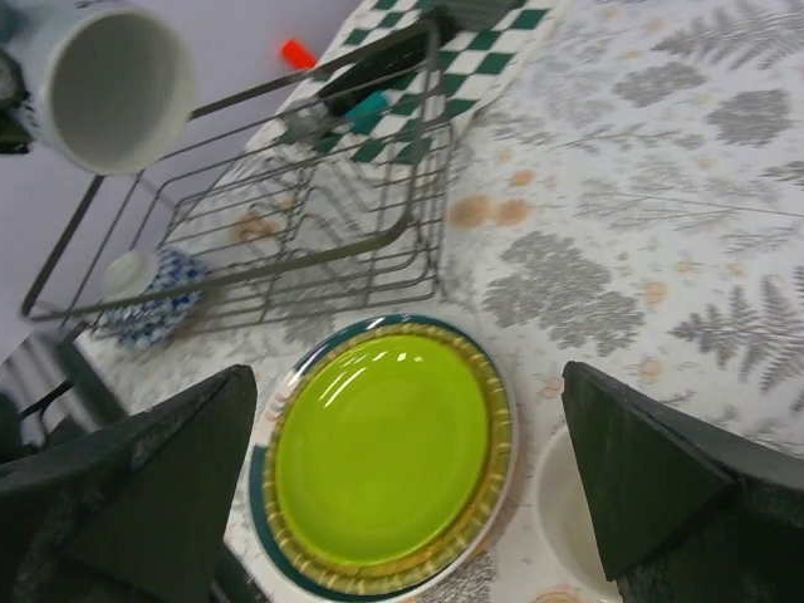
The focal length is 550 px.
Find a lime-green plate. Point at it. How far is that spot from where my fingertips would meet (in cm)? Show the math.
Where the fingertips would meet: pixel (408, 374), depth ≈ 14.9 cm
Lime-green plate: pixel (381, 455), depth ≈ 35.7 cm
Ahead = object depth − fingertip depth = 35.7 − 14.9 = 20.8 cm
Right of the fingertips ≈ -1.9 cm
Down from the fingertips ≈ 7.9 cm
Distance = √(ahead² + right² + down²) = √(20.8² + (-1.9)² + 7.9²) = 22.3 cm
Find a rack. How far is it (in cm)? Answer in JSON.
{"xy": [307, 222], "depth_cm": 57.8}
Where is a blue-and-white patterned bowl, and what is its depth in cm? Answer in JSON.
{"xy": [145, 323], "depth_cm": 51.9}
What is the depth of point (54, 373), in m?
0.632
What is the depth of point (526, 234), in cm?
44.5
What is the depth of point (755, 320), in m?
0.333
